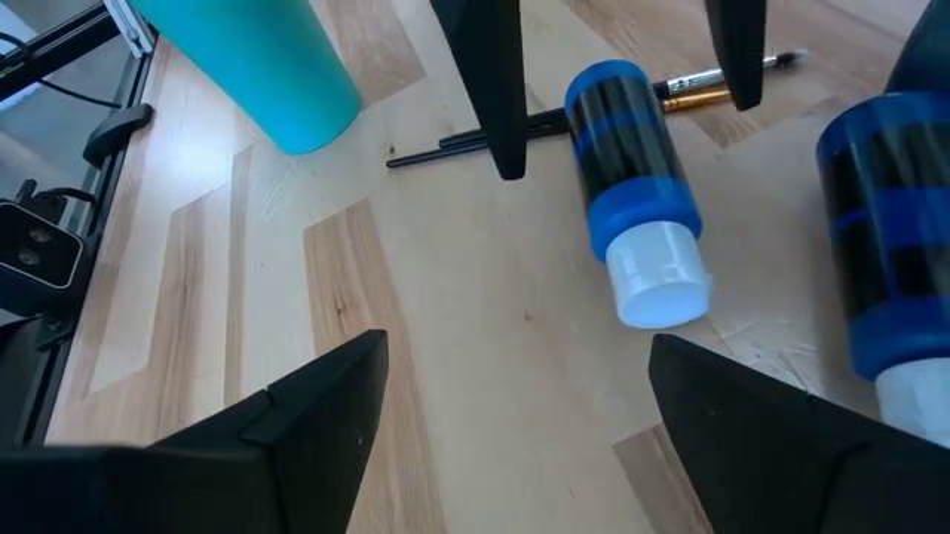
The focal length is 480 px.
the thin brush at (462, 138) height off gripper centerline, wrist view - Up 0.03 meters
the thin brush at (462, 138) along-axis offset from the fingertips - 0.14 meters
